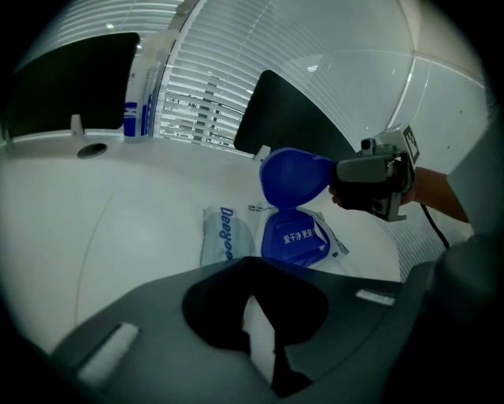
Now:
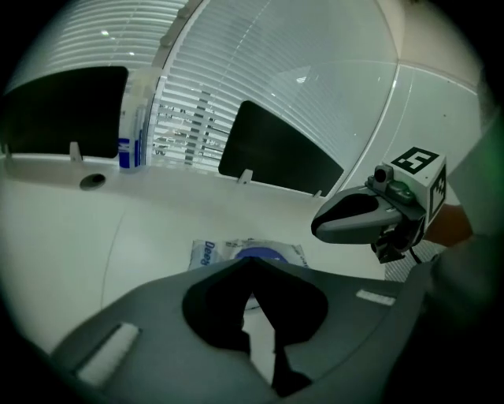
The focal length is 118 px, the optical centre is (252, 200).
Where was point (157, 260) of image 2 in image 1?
[159, 234]
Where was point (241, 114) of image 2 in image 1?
[260, 85]
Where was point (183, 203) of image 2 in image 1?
[195, 173]
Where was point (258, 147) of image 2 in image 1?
[277, 121]
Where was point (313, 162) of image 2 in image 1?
[332, 143]
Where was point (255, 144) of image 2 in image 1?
[274, 117]
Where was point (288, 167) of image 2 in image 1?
[307, 147]
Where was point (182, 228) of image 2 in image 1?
[193, 197]
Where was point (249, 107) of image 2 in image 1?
[269, 77]
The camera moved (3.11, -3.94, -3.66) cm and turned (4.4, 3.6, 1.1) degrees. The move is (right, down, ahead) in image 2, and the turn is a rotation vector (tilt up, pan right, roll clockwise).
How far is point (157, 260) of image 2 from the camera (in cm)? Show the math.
Match in image 1: (159, 234)
Lens distortion: too large to triangulate
Depth by eye ≈ 12.7 cm
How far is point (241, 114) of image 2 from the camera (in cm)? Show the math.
Match in image 1: (260, 85)
Lens distortion: too large to triangulate
Depth by eye ≈ 28.4 cm
